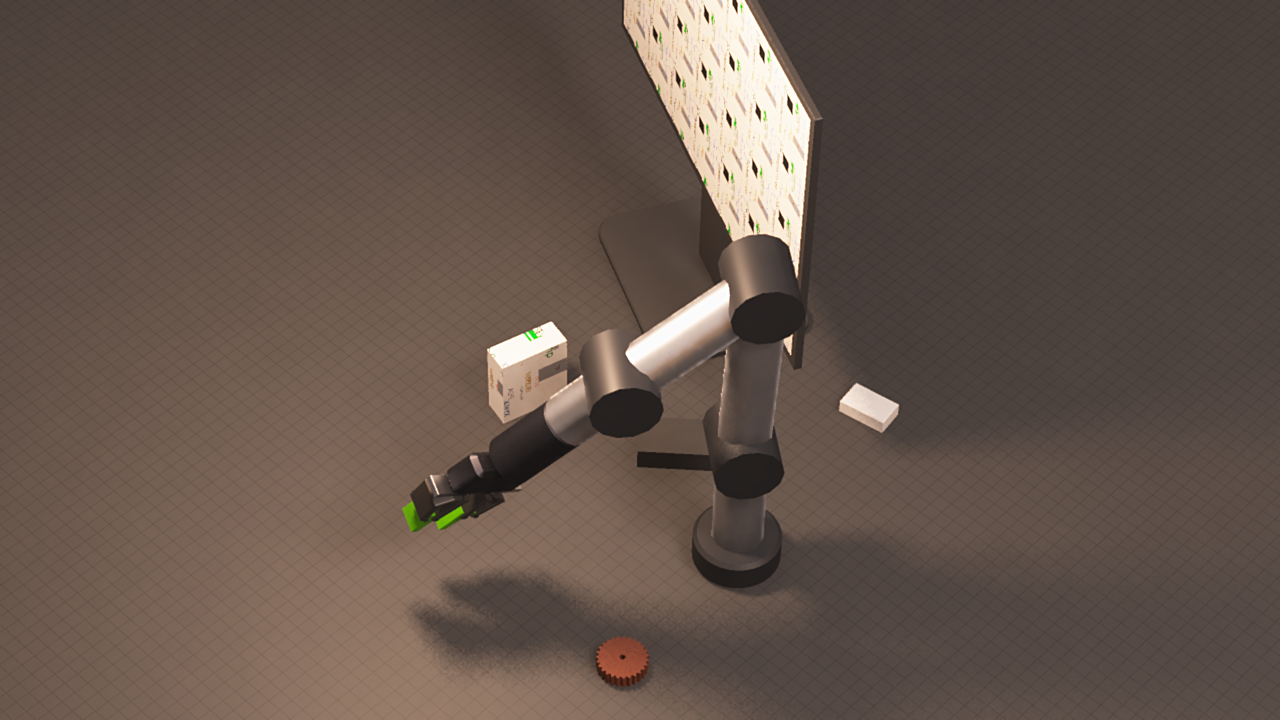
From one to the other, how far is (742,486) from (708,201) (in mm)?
414

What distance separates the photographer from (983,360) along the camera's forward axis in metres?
2.91

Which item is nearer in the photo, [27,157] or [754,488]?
[754,488]

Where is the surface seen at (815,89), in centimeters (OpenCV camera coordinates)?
(19.5, -30.1, 318.1)

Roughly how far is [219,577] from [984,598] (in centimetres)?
72.3

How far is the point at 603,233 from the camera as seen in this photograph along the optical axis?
300.8cm

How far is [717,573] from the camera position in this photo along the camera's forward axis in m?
2.69

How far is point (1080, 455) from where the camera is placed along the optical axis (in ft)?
9.26

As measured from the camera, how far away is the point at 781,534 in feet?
8.89

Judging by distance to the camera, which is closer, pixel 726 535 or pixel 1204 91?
pixel 726 535

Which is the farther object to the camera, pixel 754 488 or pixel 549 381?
pixel 549 381

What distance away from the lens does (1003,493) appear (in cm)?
278.9

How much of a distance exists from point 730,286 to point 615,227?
58.6cm

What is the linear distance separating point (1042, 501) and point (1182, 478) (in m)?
0.14

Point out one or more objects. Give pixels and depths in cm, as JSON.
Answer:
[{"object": "block", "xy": [869, 407], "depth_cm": 283.9}, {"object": "monitor", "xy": [729, 148], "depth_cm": 275.3}]

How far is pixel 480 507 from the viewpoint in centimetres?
261.1

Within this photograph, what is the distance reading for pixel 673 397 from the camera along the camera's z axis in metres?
2.87

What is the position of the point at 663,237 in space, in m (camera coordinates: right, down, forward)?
(0.025, -0.129, 3.006)
